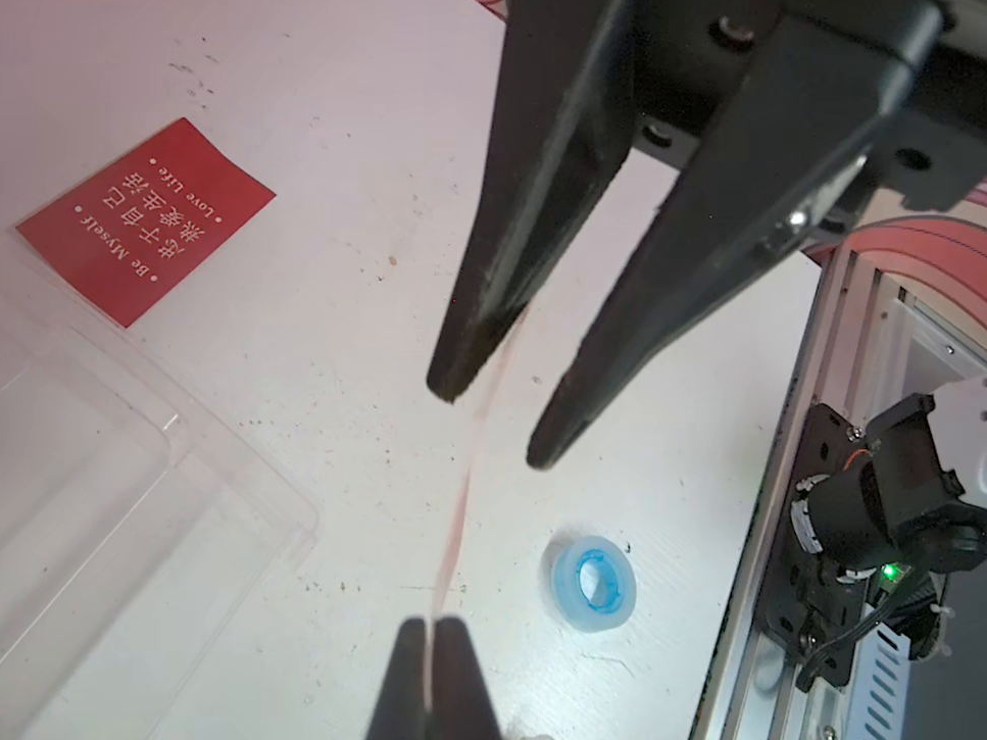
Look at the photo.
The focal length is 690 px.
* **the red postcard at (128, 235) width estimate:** 9.4 cm
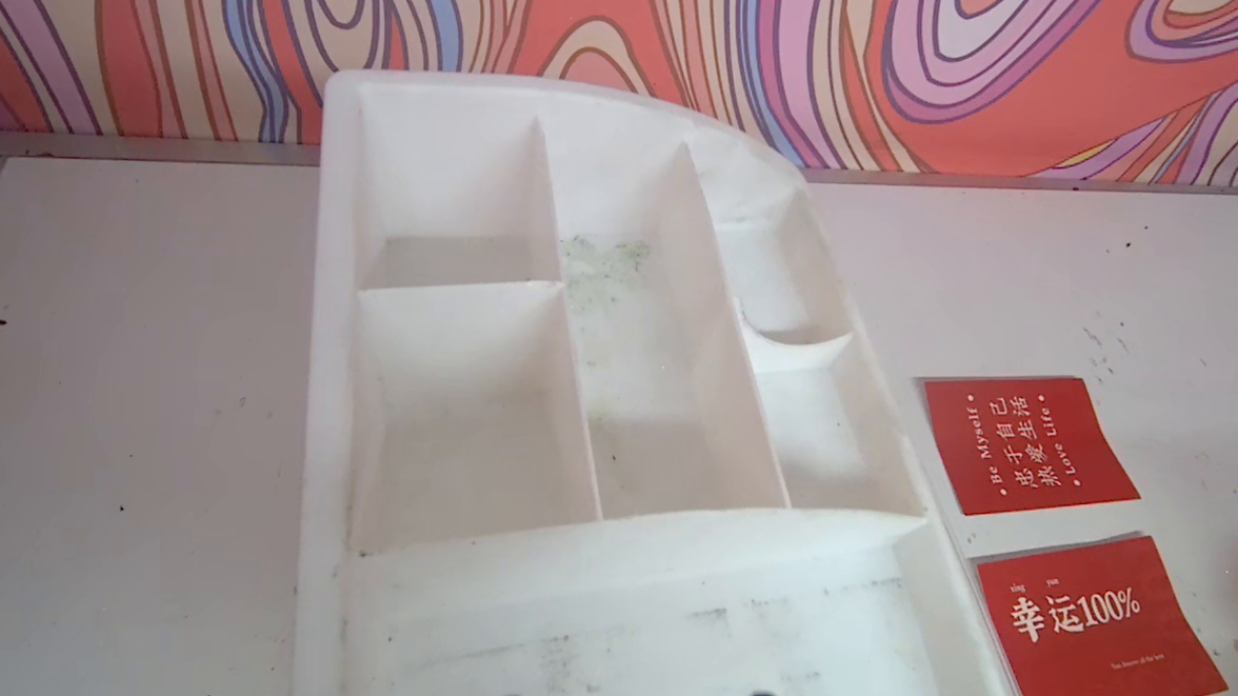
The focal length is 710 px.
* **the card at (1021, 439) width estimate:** 9.6 cm
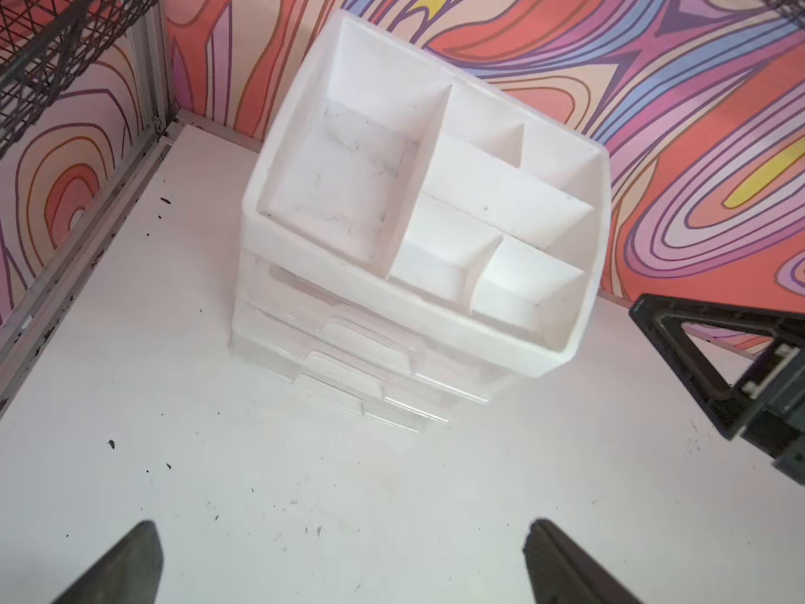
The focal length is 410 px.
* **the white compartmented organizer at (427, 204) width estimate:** 23.0 cm
